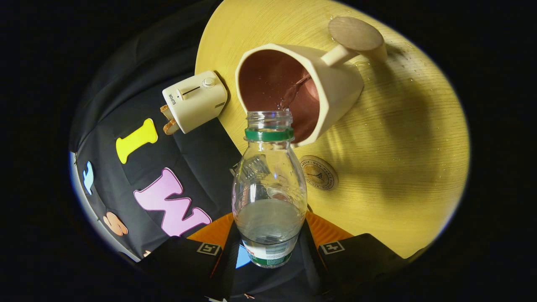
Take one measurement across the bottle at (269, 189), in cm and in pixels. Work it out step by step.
True span ≈ 5.3 cm
Endpoints: (233, 189), (306, 189)
Apparent span = 306 - 233 = 73 px
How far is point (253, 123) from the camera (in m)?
0.083
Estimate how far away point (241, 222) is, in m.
0.094
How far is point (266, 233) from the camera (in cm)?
8.9
